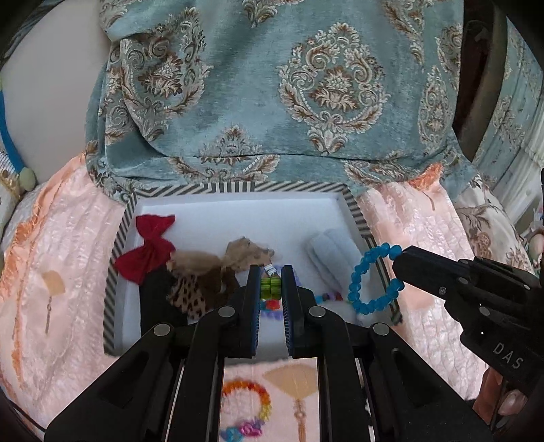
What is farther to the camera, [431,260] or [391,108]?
[391,108]

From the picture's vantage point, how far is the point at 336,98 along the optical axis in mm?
314

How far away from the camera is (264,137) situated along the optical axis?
0.334m

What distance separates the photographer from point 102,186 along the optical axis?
0.280 metres

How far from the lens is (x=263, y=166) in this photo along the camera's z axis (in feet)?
1.120

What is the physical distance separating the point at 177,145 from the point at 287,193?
0.211m

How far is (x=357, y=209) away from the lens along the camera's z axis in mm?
291

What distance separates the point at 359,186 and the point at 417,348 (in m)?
0.286

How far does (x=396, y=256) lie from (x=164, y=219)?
263 mm

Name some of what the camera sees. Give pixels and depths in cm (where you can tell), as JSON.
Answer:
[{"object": "red bow", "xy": [149, 248], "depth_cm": 22.0}, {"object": "folded pale cloth", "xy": [335, 255], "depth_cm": 23.4}, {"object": "teal patterned cushion", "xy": [272, 95], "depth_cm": 30.2}, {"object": "multicoloured bead bracelet", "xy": [271, 287]}]

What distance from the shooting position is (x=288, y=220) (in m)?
0.301

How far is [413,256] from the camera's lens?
105 mm

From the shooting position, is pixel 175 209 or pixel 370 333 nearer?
pixel 370 333

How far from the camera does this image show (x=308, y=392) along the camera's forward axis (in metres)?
0.166

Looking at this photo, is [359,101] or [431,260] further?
[359,101]

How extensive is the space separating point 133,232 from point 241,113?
0.252 metres

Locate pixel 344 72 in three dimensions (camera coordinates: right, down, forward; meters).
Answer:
(0.135, -0.268, 0.287)

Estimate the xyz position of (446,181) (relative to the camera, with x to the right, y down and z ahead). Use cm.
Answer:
(48.5, -11.4, 41.5)
